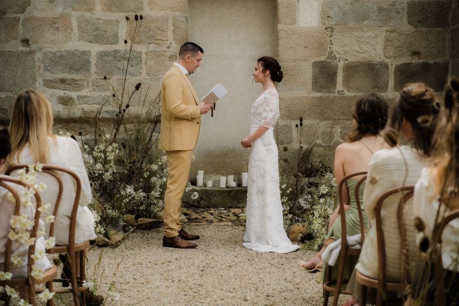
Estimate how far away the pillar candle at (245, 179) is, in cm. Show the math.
Opposite edges: (244, 172), (244, 186)
Actual size ≈ 16.7 cm
Apparent size = 186 − 172 = 14 px
Focal length ≈ 550 px
Depth = focal length × actual size ÷ apparent size = 550 × 16.7 ÷ 14 = 656.1 cm
